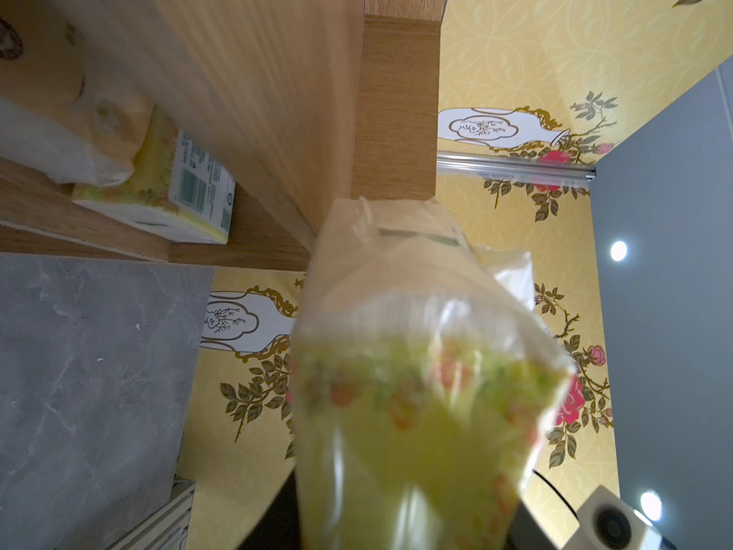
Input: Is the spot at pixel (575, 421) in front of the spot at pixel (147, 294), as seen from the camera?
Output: no
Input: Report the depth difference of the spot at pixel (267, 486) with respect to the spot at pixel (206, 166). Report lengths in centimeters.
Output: 45.6
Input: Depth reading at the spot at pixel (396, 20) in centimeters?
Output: 29.3
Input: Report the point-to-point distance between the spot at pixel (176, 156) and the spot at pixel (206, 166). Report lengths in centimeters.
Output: 3.0
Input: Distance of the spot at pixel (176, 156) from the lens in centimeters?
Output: 19.3
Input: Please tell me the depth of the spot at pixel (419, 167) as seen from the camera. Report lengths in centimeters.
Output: 27.6
